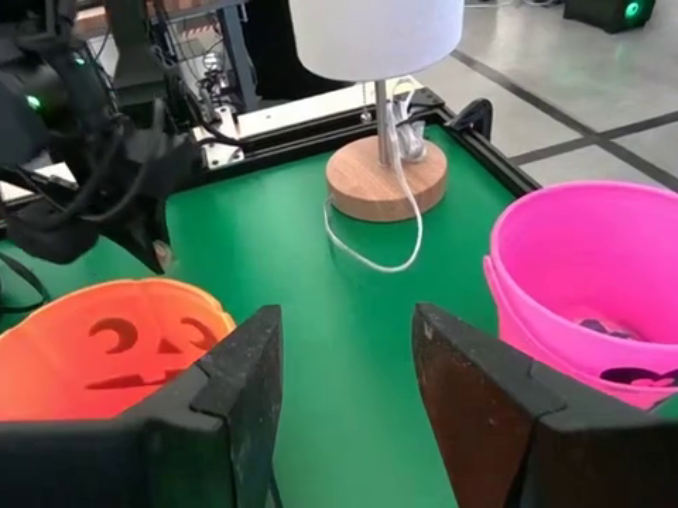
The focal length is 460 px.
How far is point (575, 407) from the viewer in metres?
0.066

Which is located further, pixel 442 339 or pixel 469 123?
pixel 469 123

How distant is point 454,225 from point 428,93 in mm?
281

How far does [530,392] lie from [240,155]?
1.970ft

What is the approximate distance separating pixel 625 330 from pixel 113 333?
384mm

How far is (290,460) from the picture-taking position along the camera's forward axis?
330 millimetres

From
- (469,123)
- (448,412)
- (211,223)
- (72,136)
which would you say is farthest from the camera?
(469,123)

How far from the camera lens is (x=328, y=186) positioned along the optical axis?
53.8 cm

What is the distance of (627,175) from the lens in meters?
1.873

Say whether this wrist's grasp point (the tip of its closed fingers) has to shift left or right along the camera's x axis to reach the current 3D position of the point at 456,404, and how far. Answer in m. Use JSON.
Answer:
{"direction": "right", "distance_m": 0.020}

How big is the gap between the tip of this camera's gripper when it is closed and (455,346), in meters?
0.031

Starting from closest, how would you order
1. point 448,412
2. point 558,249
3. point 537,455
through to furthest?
point 537,455
point 448,412
point 558,249

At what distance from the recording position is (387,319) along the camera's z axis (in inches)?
16.39

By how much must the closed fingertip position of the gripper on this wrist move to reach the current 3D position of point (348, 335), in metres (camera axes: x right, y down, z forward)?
(0.006, 0.054, 0.299)

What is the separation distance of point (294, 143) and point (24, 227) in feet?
1.263

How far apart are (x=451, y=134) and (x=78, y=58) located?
1.503ft

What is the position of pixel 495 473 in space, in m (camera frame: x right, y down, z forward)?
(0.024, 0.034, 0.074)

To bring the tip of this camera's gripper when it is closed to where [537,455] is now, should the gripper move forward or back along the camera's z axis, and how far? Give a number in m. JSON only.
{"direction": "back", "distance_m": 0.046}

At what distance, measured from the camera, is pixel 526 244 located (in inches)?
13.71

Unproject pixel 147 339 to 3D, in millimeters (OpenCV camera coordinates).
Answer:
(-138, 62, 320)

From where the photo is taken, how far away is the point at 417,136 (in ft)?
1.743

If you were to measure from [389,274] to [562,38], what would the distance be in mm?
3162

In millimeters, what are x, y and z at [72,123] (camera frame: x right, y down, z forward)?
(-190, -94, 311)

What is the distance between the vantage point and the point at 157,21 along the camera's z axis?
0.531 metres

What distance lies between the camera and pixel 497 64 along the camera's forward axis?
9.209 ft

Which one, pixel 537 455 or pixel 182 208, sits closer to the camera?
pixel 537 455
